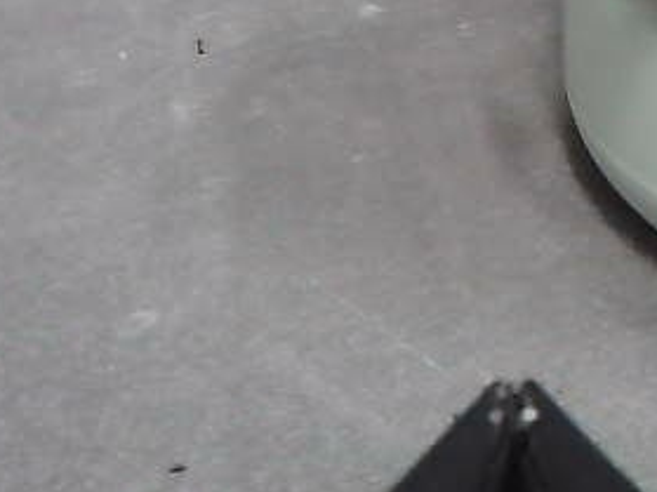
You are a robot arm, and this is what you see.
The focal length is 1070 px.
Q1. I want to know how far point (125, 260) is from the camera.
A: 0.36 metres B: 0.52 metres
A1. A: 0.36 metres

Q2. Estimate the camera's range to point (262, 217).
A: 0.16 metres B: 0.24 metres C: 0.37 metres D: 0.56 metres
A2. C: 0.37 metres

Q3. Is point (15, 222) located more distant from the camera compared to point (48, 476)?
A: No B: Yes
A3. B: Yes

